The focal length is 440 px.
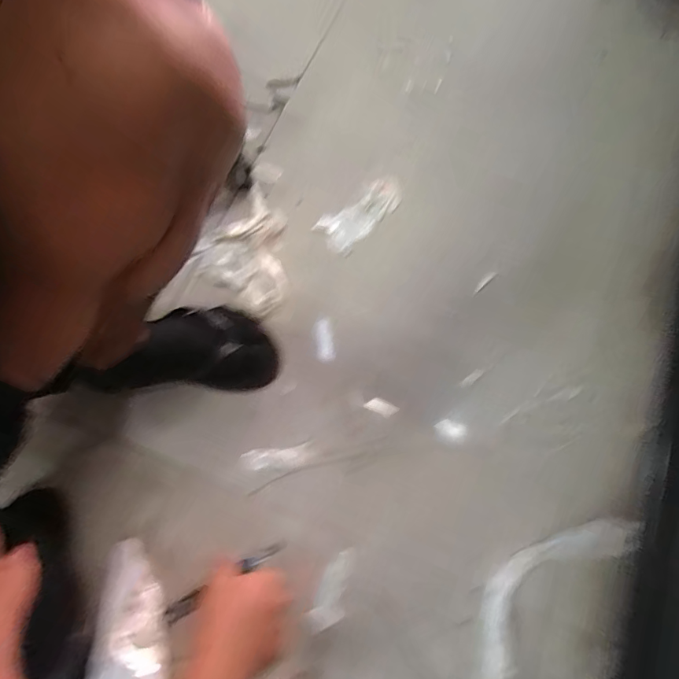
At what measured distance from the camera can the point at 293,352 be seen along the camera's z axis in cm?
63.3

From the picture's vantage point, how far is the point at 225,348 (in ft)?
1.94

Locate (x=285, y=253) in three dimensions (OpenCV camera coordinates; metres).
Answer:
(-0.086, -0.137, 0.703)

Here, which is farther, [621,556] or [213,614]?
[621,556]

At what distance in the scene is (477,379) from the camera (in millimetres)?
582

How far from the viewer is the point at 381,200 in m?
0.70

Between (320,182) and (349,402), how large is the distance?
0.39 m

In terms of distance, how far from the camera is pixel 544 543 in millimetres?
507

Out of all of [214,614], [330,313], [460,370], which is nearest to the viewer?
[214,614]

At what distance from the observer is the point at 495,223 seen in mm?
664

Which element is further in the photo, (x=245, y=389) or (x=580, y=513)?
(x=245, y=389)

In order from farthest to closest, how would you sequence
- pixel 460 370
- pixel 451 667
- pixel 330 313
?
pixel 330 313, pixel 460 370, pixel 451 667

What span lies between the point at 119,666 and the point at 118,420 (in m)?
0.28

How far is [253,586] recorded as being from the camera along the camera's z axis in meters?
0.45

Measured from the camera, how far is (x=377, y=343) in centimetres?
63.5

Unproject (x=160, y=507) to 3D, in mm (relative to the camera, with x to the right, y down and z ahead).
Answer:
(-224, 210, 562)

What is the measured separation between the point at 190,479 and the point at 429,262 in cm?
45.5

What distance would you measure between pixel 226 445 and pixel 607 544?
482 millimetres

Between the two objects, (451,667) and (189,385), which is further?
(189,385)

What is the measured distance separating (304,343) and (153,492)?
0.27 metres

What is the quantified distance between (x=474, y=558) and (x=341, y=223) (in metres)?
0.50

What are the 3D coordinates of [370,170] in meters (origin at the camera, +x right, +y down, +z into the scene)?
(0.054, -0.287, 0.740)

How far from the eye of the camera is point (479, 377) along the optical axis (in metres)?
0.58
